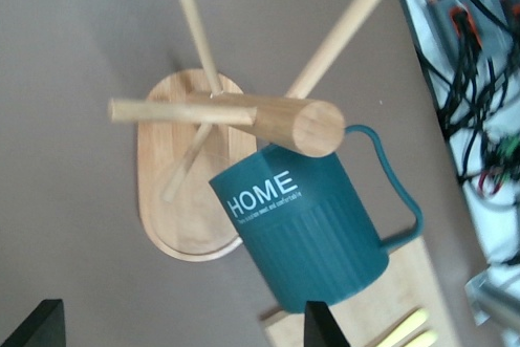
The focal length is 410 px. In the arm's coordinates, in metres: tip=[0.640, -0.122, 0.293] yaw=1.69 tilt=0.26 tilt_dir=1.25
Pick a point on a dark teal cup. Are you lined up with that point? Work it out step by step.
Dark teal cup: pixel (294, 208)
Going straight down, the gripper lands at: (137, 177)
Gap right in the picture ≈ 0.072 m
Gap up in the picture ≈ 0.028 m (measured in the arm's xy plane; from this camera angle, the point appears below the landing spot)
Picture right, in the arm's axes = (cos(yaw), sin(yaw)) = (cos(1.69), sin(1.69)) = (-0.119, 0.993)
Picture up, in the arm's axes = (-sin(yaw), cos(yaw)) = (-0.993, -0.119)
Move = gap right * picture right + gap up * picture up = 0.072 * (-0.119, 0.993) + 0.028 * (-0.993, -0.119) = (-0.036, 0.068) m
Target = tip + move = (0.640, -0.122) + (-0.036, 0.068) = (0.604, -0.054) m
Distance to move = sqrt((-0.036)^2 + 0.068^2) = 0.077 m
Lined up (within 0.02 m)? 0.077 >= 0.02, so no
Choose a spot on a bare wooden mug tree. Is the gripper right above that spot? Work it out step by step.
Bare wooden mug tree: pixel (183, 219)
Going straight down, the gripper lands at: (137, 177)
Gap right in the picture ≈ 0.050 m
Gap up in the picture ≈ -0.052 m
Picture right, in the arm's axes = (cos(yaw), sin(yaw)) = (cos(1.69), sin(1.69)) = (-0.119, 0.993)
Picture up, in the arm's axes = (-sin(yaw), cos(yaw)) = (-0.993, -0.119)
Move = gap right * picture right + gap up * picture up = 0.050 * (-0.119, 0.993) + (-0.052) * (-0.993, -0.119) = (0.046, 0.056) m
Target = tip + move = (0.640, -0.122) + (0.046, 0.056) = (0.686, -0.066) m
Distance to move = sqrt(0.046^2 + 0.056^2) = 0.072 m
Lined up (within 0.02 m)? 0.072 >= 0.02, so no
